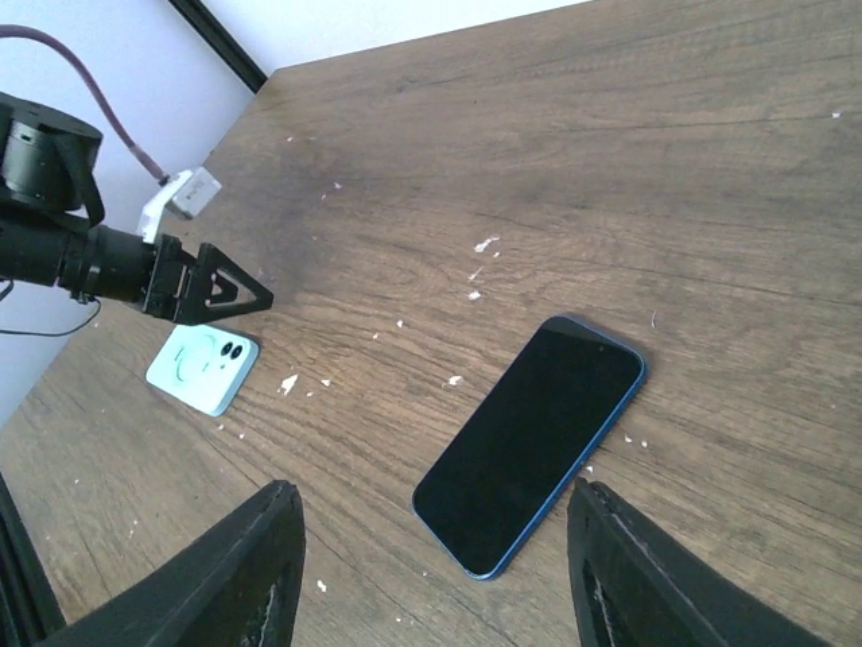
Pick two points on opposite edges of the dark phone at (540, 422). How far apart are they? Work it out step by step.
Physical size ≈ 14.7 cm
Edge pixels: (444, 547), (607, 337)
Size in the image = √((607 − 444)² + (547 − 337)²) = 266 px
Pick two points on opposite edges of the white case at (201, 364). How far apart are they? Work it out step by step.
Physical size ≈ 7.4 cm
Edge pixels: (182, 399), (221, 330)
Size in the image = √((221 − 182)² + (399 − 330)²) = 79 px
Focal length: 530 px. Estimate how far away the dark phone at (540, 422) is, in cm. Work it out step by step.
Distance from the camera = focal length × physical size ÷ size in the image = 530 × 14.7 ÷ 266 = 29.3 cm
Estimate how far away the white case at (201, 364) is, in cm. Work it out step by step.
Distance from the camera = focal length × physical size ÷ size in the image = 530 × 7.4 ÷ 79 = 49.6 cm
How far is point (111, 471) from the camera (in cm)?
51.2
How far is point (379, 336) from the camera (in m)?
0.409
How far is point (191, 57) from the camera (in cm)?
84.5
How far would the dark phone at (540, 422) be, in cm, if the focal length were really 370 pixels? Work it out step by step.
Distance from the camera = focal length × physical size ÷ size in the image = 370 × 14.7 ÷ 266 = 20.4 cm
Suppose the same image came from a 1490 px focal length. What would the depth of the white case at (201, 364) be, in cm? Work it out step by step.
Distance from the camera = focal length × physical size ÷ size in the image = 1490 × 7.4 ÷ 79 = 139.6 cm
